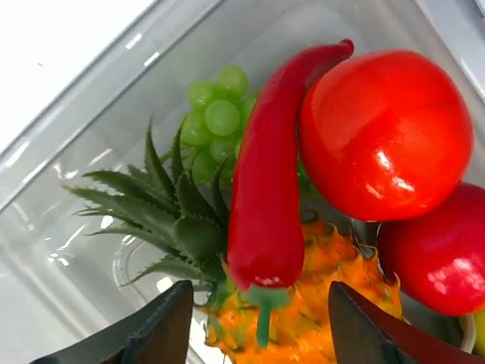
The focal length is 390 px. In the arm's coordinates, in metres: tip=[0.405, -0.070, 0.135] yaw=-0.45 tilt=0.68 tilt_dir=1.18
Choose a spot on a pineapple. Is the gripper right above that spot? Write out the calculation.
Pineapple: at (162, 208)
Going straight down, the gripper lands at: (259, 288)
Gap right in the image ≈ -0.053 m
Gap up in the image ≈ 0.025 m
Image right, in the arm's axes = (cos(yaw), sin(yaw)) = (cos(-0.45), sin(-0.45)) = (0.900, -0.435)
Image up, in the arm's axes = (-sin(yaw), cos(yaw)) = (0.435, 0.900)
Move = gap right × image right + gap up × image up = -0.053 × (0.900, -0.435) + 0.025 × (0.435, 0.900) = (-0.037, 0.046) m
Target = tip + move = (0.405, -0.070) + (-0.037, 0.046) = (0.368, -0.024) m
Distance to move = √((-0.037)² + 0.046²) = 0.059 m
Lined up (within 0.02 m)? 0.059 ≥ 0.02, so no
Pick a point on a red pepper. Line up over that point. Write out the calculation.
Red pepper: at (265, 251)
Going straight down, the gripper lands at: (259, 288)
Gap right in the image ≈ 0.002 m
Gap up in the image ≈ 0.014 m
Image right, in the arm's axes = (cos(yaw), sin(yaw)) = (cos(-0.45), sin(-0.45)) = (0.900, -0.435)
Image up, in the arm's axes = (-sin(yaw), cos(yaw)) = (0.435, 0.900)
Move = gap right × image right + gap up × image up = 0.002 × (0.900, -0.435) + 0.014 × (0.435, 0.900) = (0.008, 0.012) m
Target = tip + move = (0.405, -0.070) + (0.008, 0.012) = (0.413, -0.058) m
Distance to move = √(0.008² + 0.012²) = 0.014 m
Lined up to begin with (within 0.02 m)? 0.014 < 0.02, so yes
